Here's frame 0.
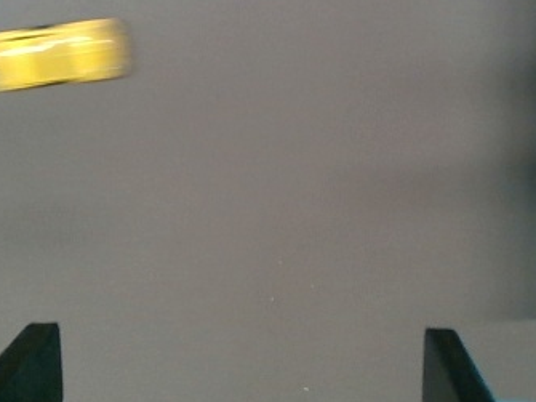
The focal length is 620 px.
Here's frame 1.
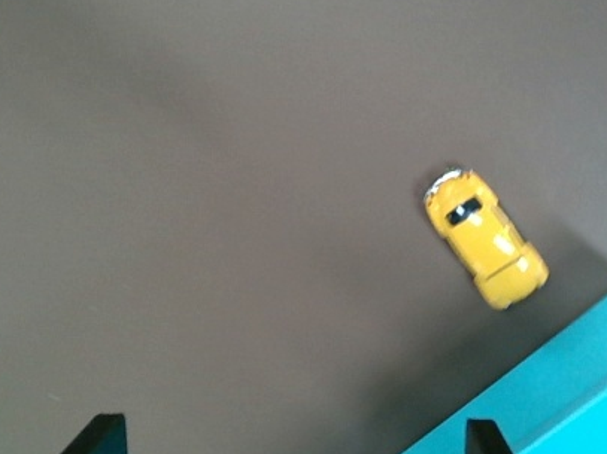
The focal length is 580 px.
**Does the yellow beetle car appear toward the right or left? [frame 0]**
left

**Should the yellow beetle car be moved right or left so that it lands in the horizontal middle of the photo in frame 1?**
left

